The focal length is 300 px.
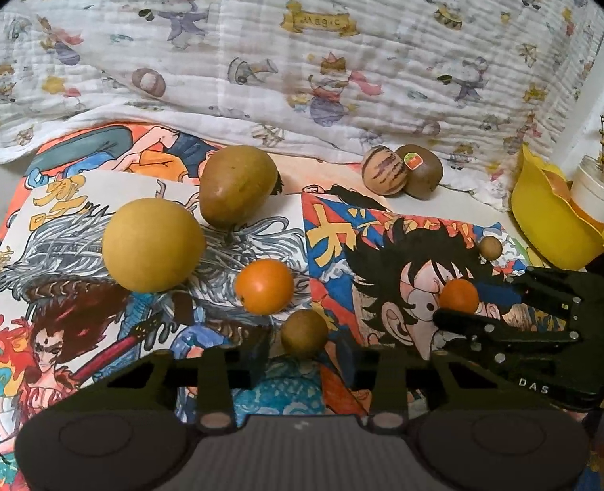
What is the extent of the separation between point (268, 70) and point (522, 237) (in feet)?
1.335

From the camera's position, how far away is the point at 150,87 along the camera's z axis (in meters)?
0.234

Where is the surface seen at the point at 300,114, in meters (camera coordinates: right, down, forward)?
(-0.001, -0.135, 0.281)

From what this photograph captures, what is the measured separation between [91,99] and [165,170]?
141mm

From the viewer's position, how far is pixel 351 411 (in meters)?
0.149

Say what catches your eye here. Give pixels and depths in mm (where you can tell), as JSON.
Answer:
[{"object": "small brown fruit", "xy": [304, 334], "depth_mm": 154}, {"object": "yellow bowl", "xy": [545, 223], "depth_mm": 294}, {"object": "yellow round fruit", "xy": [153, 245], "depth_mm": 143}, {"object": "white cup", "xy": [594, 191]}, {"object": "brownish mango-shaped fruit", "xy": [237, 185], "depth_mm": 197}]

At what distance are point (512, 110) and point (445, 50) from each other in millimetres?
141

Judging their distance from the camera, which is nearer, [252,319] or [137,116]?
[252,319]

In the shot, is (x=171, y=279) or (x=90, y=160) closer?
(x=171, y=279)

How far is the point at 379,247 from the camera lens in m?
0.246

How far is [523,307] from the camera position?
23.3 centimetres

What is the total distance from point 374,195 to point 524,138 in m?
0.297

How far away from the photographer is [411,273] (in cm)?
23.4

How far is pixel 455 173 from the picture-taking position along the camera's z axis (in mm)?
369

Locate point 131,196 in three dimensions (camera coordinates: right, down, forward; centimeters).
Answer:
(-13.9, -4.2, 20.9)

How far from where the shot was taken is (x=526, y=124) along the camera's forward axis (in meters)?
0.315

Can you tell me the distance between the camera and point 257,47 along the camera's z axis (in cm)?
22.4

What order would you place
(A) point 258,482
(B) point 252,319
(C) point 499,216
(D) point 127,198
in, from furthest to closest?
(C) point 499,216
(D) point 127,198
(B) point 252,319
(A) point 258,482
